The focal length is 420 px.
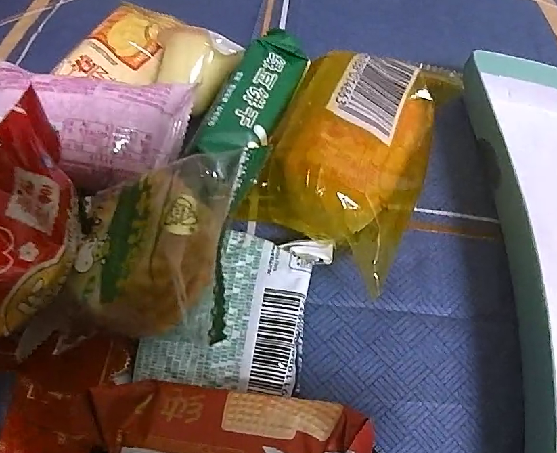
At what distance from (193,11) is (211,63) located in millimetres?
104

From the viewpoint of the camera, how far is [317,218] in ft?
0.440

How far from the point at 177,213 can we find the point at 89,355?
0.067 metres

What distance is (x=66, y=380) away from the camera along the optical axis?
0.130m

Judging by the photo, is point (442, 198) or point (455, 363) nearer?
point (455, 363)

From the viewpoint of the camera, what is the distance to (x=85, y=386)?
12.9 centimetres

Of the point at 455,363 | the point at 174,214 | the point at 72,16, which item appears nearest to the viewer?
the point at 174,214

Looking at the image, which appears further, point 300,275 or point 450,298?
point 450,298

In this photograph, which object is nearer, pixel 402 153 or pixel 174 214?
pixel 174 214

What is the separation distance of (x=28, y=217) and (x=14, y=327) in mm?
34

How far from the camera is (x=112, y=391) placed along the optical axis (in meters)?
0.099

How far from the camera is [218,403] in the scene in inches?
4.00

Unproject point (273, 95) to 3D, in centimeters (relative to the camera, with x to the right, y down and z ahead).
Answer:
(-0.1, -5.0, 15.4)

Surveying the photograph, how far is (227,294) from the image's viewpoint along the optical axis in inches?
4.98

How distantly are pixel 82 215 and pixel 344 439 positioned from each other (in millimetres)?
112

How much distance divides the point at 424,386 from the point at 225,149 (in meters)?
0.107

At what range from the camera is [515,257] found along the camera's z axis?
0.144m

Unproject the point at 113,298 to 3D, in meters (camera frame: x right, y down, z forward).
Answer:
(-0.046, 0.019, 0.109)

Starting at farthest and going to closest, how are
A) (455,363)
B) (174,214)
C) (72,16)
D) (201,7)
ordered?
(72,16)
(201,7)
(455,363)
(174,214)

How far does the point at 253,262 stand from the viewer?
0.131m

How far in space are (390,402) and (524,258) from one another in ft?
0.240

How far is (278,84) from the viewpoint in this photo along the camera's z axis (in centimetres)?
15.7

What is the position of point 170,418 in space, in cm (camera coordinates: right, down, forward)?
(-2.8, 4.9, 9.7)
